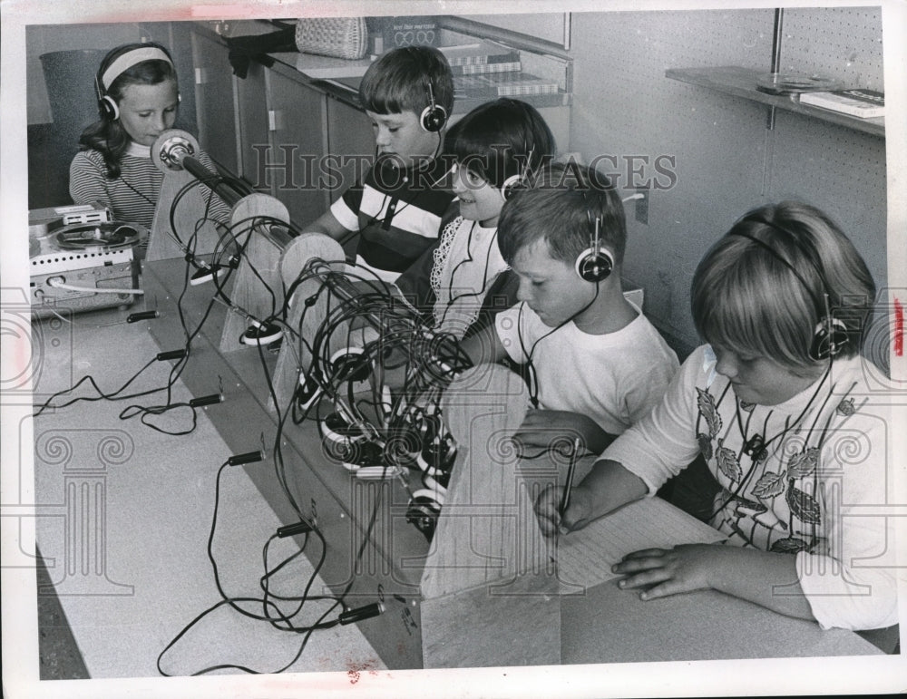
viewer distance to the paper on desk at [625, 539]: 185.3 cm
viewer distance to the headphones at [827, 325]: 185.1 cm
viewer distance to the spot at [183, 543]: 203.1 cm
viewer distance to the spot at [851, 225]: 189.7 cm
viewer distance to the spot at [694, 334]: 190.1 cm
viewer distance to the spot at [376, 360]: 196.8 cm
